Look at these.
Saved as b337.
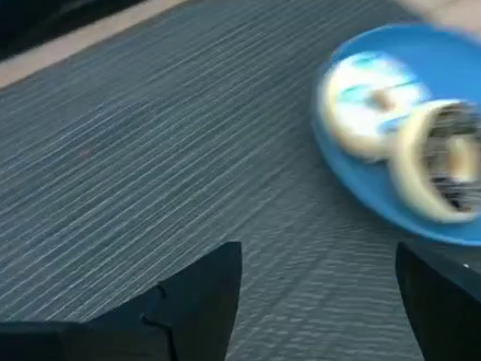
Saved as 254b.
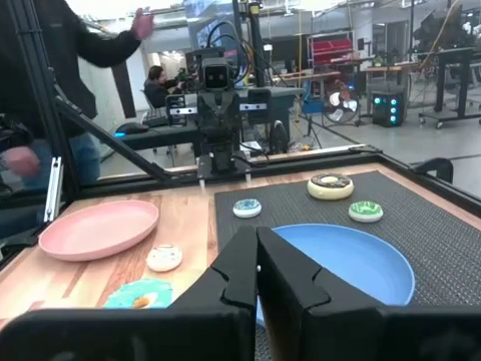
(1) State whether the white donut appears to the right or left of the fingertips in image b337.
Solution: Right
